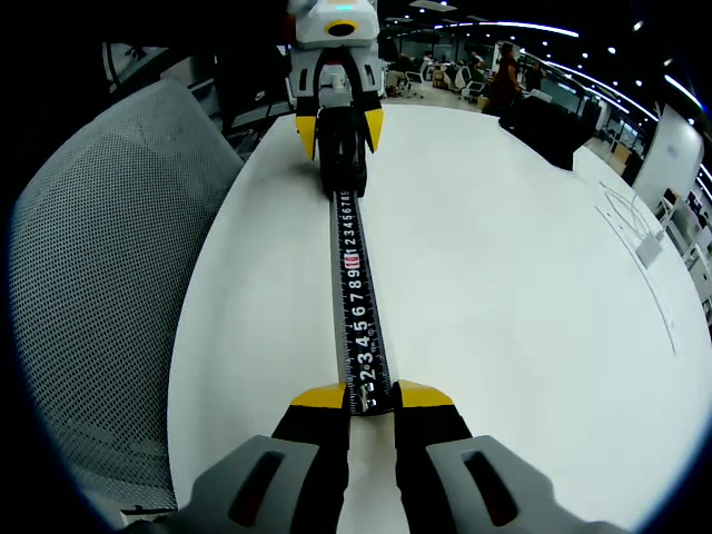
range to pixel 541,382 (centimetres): 12
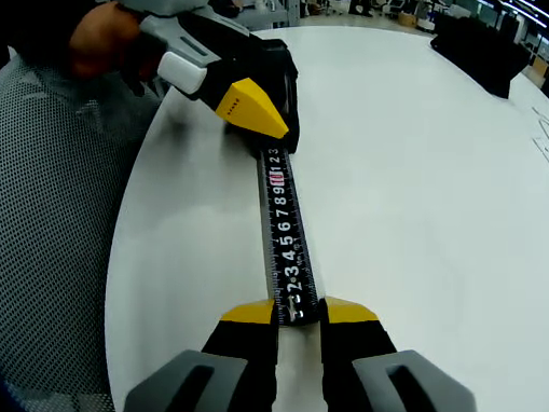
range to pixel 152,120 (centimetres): 27
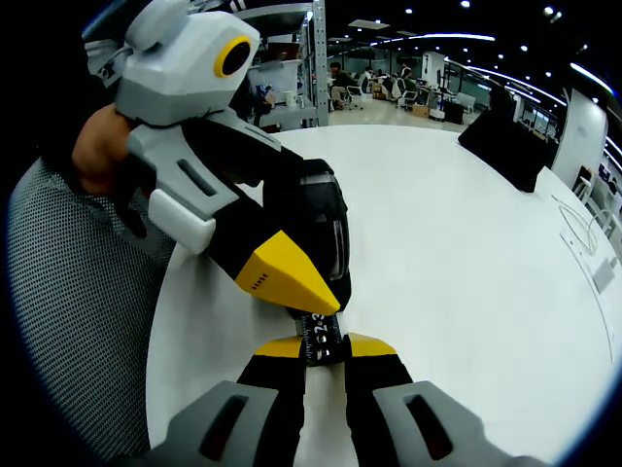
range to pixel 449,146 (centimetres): 37
